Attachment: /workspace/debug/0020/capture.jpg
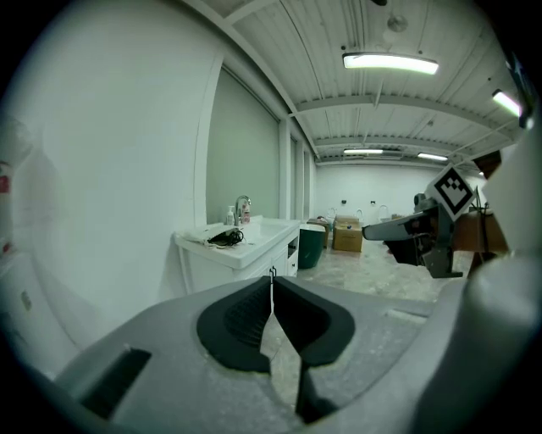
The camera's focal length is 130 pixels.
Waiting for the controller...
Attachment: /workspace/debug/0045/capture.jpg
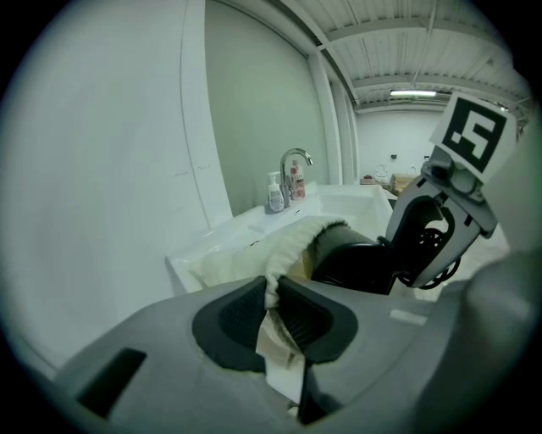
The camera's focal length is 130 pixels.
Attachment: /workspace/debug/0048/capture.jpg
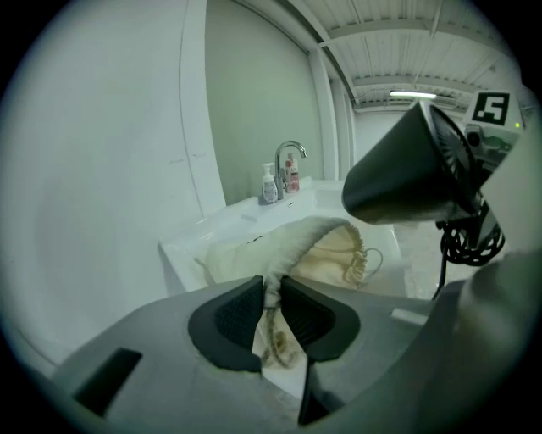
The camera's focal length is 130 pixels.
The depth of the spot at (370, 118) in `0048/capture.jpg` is 3.0 m.
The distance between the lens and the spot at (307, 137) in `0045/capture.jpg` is 1.2 m.
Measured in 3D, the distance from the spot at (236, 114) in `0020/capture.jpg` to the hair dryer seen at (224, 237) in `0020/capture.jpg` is 1.5 m.
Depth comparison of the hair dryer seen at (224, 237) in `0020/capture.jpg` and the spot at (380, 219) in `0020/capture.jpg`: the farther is the spot at (380, 219) in `0020/capture.jpg`.
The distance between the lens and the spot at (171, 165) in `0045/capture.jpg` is 0.3 m.
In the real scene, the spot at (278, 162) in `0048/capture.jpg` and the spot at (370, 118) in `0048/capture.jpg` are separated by 5.1 m, point to point.
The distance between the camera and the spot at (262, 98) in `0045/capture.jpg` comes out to 0.7 m.
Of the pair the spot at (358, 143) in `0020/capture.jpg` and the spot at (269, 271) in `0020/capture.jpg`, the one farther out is the spot at (358, 143) in `0020/capture.jpg`.
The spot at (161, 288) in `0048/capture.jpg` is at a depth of 0.3 m.
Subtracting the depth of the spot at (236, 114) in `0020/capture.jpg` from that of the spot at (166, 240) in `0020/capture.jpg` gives -0.6 m.
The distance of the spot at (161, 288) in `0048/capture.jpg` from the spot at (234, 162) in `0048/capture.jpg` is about 0.6 m.
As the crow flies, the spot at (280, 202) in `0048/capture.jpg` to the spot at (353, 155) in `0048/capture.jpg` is 3.2 m.
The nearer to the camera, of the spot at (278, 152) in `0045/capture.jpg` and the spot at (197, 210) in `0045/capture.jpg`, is the spot at (197, 210) in `0045/capture.jpg`.
